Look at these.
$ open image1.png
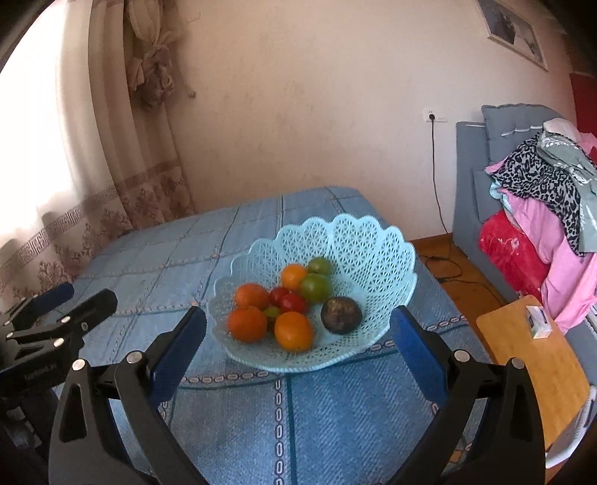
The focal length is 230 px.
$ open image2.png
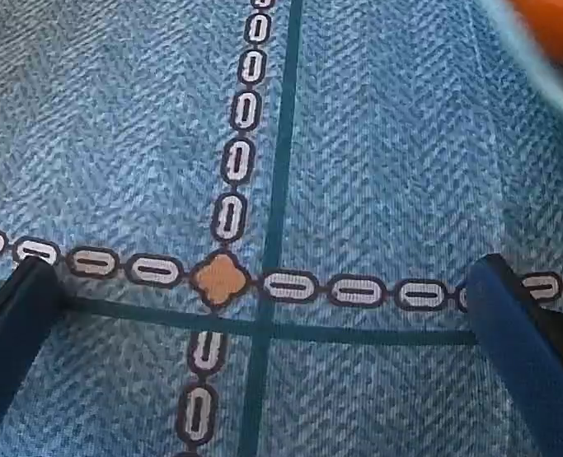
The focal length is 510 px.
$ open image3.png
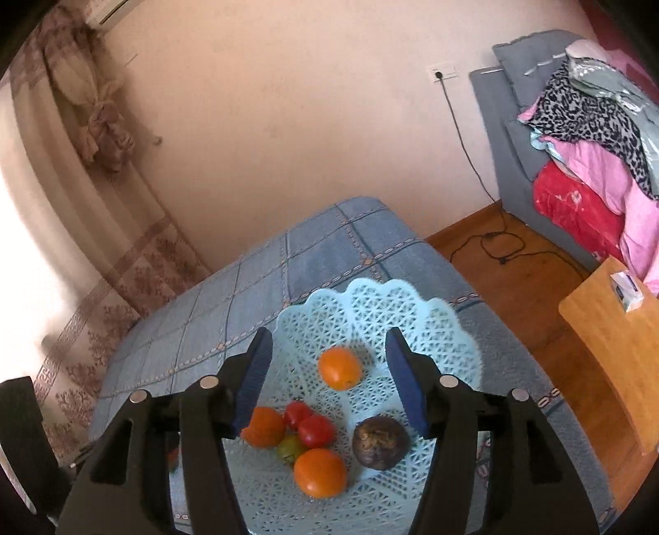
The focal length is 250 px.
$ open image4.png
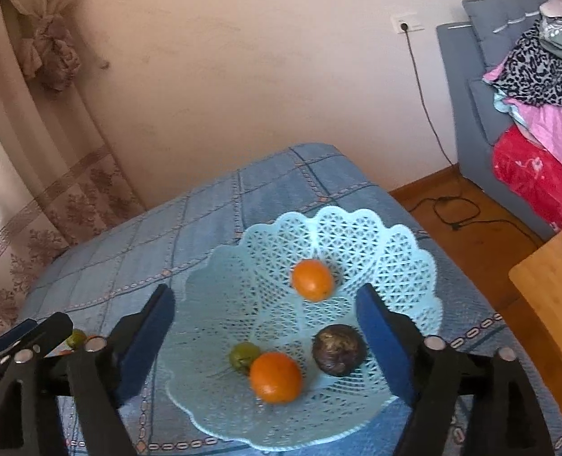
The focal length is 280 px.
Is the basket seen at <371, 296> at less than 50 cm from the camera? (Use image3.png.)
Yes.

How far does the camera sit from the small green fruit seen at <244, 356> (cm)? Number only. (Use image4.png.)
20.1

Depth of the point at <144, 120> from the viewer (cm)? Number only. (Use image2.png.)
13.6

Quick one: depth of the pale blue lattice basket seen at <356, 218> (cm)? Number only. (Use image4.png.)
24.6

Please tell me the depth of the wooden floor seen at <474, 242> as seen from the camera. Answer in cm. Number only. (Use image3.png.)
125.2

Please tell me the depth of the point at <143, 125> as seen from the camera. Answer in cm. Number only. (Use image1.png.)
88.4

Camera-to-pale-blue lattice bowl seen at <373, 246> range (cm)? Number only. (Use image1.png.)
26.2

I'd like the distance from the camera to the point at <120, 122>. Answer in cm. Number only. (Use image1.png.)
65.1

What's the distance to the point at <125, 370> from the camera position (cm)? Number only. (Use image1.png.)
5.3

